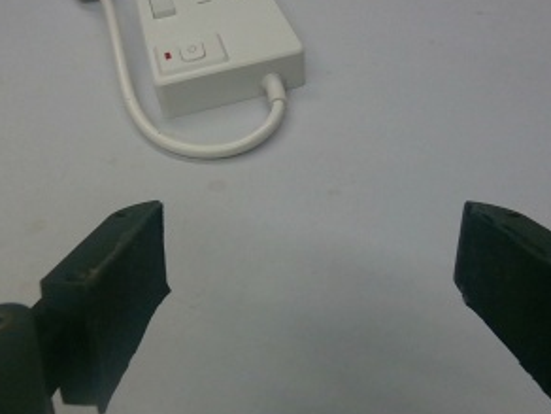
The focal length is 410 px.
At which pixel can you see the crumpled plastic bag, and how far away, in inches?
There isn't a crumpled plastic bag in this view.
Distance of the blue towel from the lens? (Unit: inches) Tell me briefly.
No blue towel in view, so I can't say.
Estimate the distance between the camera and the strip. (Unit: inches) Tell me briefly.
9.5 inches, roughly.
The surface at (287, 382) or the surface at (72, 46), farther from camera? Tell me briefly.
The surface at (72, 46) is deeper.
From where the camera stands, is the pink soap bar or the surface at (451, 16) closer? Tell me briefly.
This photo doesn't show any pink soap bar.
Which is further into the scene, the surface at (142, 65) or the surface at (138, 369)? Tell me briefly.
Looks like the surface at (142, 65).
